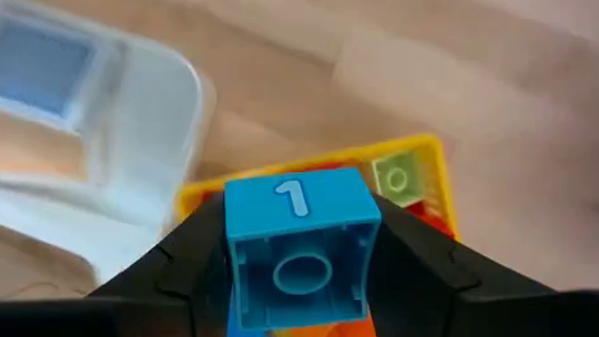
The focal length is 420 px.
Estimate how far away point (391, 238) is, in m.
0.08
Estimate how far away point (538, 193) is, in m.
0.28
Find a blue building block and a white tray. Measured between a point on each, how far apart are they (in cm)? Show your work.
Blue building block: at (302, 216), depth ≈ 8.5 cm
White tray: at (106, 222), depth ≈ 29.7 cm
Difference across the image ≈ 12.6 cm
Depth difference = 29.7 - 8.5 = 21.2 cm
Straight-line distance = √(difference across the image² + depth difference²) = √(12.6² + 21.2²) = 24.7 cm
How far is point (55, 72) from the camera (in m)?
0.26
